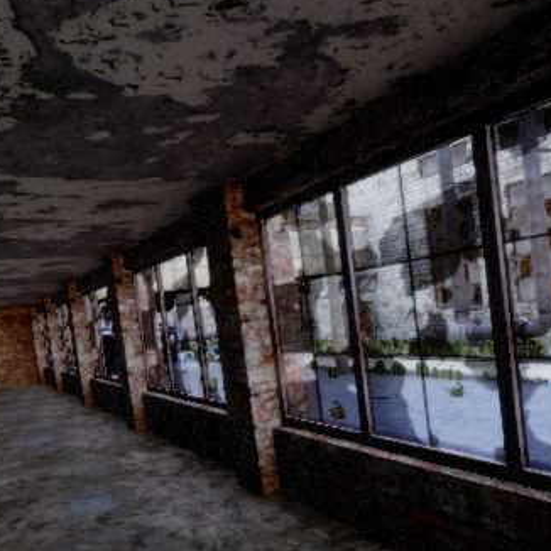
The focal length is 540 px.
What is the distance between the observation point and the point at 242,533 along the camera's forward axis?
4.51 meters

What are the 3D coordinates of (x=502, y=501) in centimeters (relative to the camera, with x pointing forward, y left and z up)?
(330, -131, -135)

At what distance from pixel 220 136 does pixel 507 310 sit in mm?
2216

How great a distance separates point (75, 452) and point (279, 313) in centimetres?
472

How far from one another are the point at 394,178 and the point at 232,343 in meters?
27.1

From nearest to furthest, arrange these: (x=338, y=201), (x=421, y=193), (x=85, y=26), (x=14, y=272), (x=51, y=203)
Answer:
(x=85, y=26)
(x=338, y=201)
(x=51, y=203)
(x=14, y=272)
(x=421, y=193)

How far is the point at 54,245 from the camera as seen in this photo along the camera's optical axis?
751 cm

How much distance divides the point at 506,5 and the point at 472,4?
20 centimetres

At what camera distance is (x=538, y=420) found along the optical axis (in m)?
12.1

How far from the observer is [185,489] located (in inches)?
229

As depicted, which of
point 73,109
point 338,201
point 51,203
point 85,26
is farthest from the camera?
point 51,203

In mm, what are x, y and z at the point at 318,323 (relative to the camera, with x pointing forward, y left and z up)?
(37879, -2681, -3490)

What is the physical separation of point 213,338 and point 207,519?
48534 millimetres

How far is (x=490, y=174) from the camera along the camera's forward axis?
3419 mm

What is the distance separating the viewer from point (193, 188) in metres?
5.48

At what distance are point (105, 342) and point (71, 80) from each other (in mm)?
30831

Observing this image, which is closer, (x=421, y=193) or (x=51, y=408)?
(x=51, y=408)

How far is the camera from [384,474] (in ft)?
13.5

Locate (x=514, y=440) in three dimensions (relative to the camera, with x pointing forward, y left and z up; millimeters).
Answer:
(3355, -1380, -994)

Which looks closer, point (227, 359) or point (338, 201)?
point (338, 201)

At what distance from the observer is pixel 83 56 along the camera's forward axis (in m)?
2.53

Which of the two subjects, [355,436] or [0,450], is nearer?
[355,436]

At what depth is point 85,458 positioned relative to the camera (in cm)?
759
